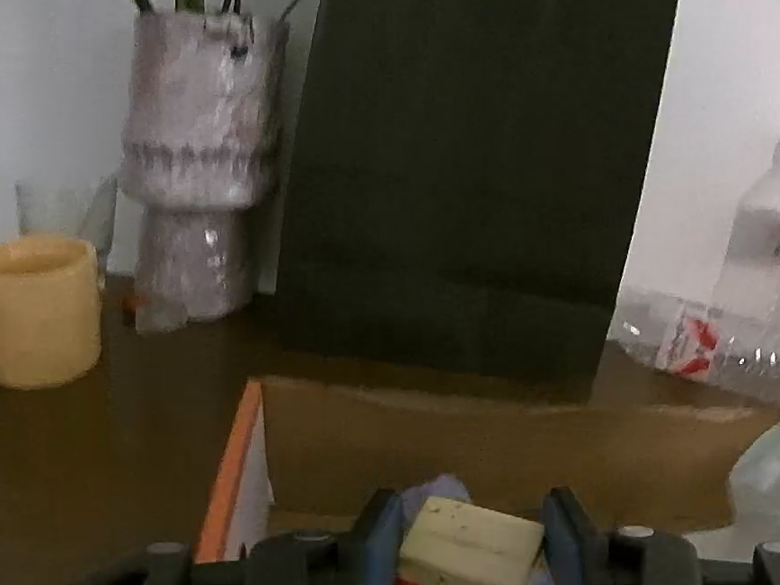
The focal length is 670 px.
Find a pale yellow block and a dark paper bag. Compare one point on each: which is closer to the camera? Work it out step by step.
Pale yellow block: at (462, 551), depth: about 13.5 cm
Dark paper bag: at (482, 100), depth: about 45.3 cm
Depths: 13.5 < 45.3
Closer to the camera: pale yellow block
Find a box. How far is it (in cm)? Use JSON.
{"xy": [307, 453], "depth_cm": 31.1}
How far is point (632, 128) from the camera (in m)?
0.455
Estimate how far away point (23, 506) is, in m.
0.275
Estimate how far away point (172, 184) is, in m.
0.454
